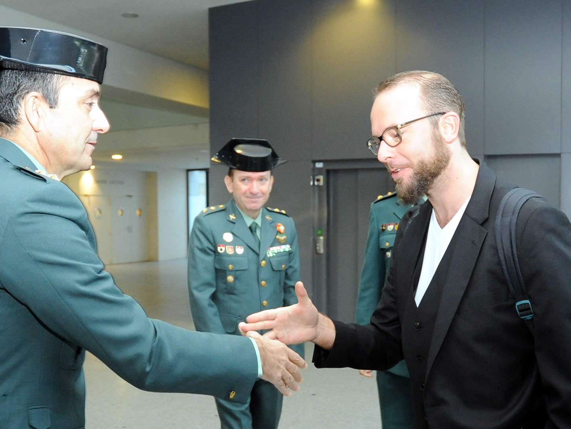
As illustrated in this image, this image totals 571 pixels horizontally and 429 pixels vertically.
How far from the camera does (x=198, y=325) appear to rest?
9.85ft

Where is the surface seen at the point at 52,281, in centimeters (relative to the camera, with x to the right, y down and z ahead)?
(-47, 14, 110)

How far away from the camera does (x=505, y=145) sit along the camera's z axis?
5.75m

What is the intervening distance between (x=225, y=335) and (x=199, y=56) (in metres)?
8.56

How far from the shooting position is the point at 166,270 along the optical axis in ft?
46.7

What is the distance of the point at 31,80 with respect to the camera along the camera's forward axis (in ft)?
4.30

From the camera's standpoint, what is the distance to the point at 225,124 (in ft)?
22.9

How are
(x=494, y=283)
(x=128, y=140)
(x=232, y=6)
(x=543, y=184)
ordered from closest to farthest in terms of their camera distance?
(x=494, y=283) → (x=543, y=184) → (x=232, y=6) → (x=128, y=140)

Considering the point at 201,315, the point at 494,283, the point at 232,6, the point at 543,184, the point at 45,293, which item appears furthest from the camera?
the point at 232,6

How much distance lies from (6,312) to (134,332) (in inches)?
10.5

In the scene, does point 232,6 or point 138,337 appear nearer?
point 138,337

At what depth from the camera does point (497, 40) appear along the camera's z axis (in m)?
5.72

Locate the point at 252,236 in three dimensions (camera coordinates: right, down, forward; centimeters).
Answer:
(-19, 13, 328)

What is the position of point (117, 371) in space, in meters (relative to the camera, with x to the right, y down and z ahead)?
(-0.37, 0.35, 1.22)

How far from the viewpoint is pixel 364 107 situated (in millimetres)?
6237

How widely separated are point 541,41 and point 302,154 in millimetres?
2715

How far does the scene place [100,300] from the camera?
1.16 meters

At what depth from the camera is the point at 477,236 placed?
1532 mm

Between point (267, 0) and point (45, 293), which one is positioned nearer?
point (45, 293)

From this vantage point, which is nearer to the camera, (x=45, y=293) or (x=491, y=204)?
(x=45, y=293)

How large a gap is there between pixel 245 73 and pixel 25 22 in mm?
2938

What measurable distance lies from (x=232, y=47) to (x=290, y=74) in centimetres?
89

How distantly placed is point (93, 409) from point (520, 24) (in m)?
5.30
